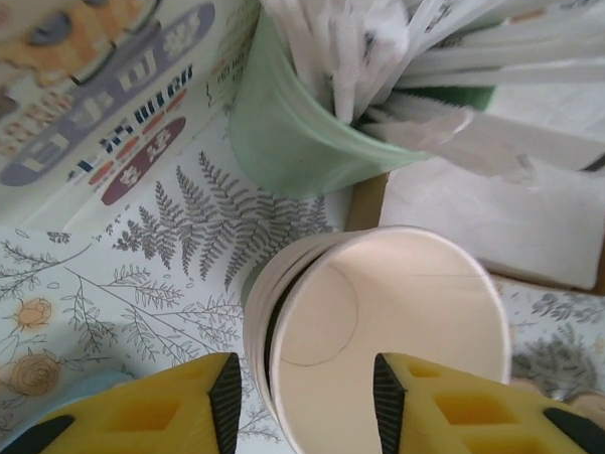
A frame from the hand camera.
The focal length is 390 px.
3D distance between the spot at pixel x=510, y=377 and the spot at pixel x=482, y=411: 33.2 cm
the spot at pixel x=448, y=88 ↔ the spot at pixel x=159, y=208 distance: 20.0 cm
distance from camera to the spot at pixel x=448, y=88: 18.7 cm
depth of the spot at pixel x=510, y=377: 34.7 cm
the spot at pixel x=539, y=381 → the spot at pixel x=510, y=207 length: 17.5 cm
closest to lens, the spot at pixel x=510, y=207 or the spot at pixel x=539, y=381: the spot at pixel x=510, y=207
